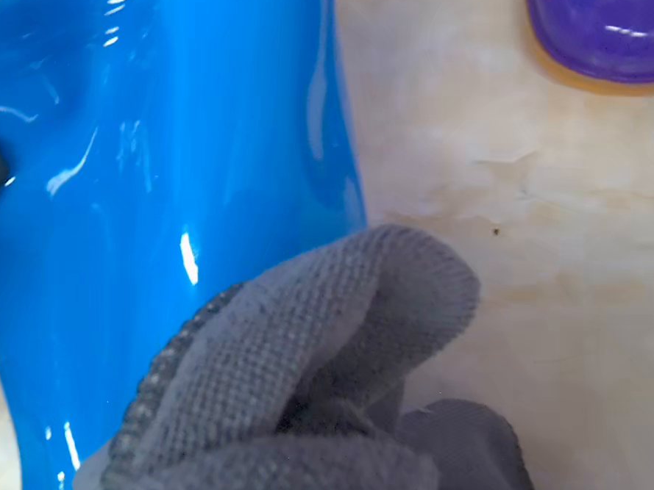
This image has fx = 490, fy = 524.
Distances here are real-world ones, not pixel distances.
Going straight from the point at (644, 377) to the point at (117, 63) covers 9 inches.
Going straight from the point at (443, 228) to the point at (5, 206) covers 8 inches.
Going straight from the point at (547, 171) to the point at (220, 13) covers 7 inches.
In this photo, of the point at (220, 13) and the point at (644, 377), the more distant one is the point at (644, 377).
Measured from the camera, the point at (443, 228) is 10 inches away.
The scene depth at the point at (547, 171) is 10 inches.
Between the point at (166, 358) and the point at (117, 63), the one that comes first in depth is the point at (166, 358).
